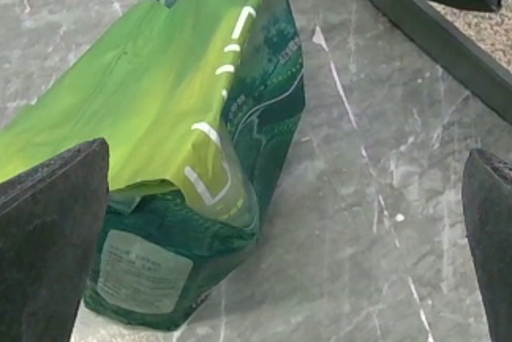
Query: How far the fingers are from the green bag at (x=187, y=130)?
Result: 0.102 meters
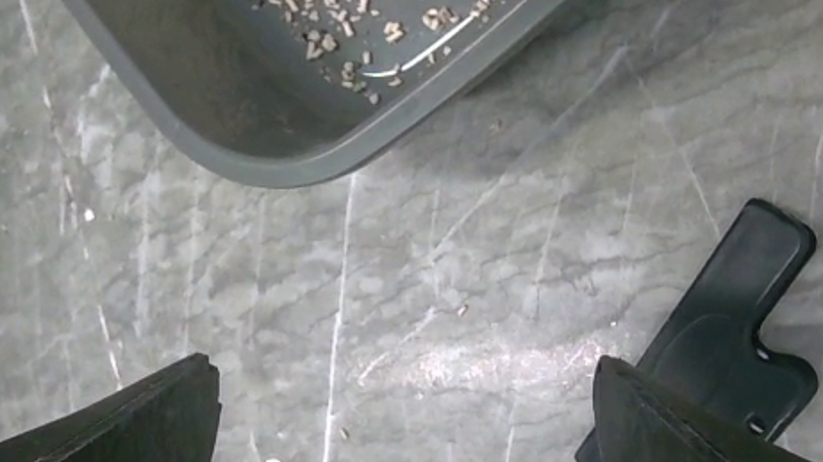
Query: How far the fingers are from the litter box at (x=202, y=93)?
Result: 0.122 meters
